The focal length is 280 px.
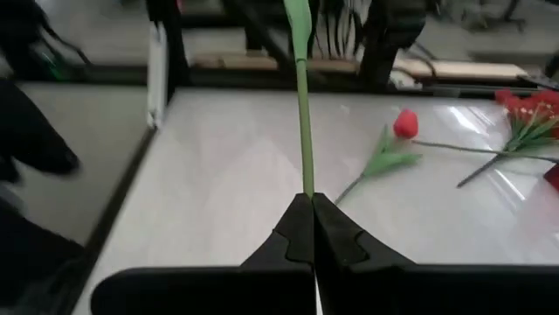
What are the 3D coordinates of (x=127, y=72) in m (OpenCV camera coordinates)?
(-0.279, -0.156, 0.502)

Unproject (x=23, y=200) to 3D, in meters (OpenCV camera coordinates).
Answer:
(-0.283, 0.045, 0.303)

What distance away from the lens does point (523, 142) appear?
16.75 inches

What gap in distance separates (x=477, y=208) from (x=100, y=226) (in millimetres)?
423

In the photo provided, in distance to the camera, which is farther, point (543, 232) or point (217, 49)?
point (217, 49)

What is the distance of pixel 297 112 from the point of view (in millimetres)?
468

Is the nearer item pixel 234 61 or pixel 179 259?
pixel 179 259

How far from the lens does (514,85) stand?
0.576 metres

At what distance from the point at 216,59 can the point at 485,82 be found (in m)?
0.551

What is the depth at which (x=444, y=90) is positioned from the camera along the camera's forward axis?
53.3cm

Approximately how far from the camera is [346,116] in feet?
1.536

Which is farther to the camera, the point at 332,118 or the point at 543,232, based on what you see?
the point at 332,118

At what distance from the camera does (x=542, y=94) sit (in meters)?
0.474

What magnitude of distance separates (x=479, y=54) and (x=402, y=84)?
344.5 cm

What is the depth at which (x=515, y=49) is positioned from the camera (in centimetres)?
333.1

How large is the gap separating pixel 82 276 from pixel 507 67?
2.867 feet

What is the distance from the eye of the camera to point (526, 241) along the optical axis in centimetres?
30.5
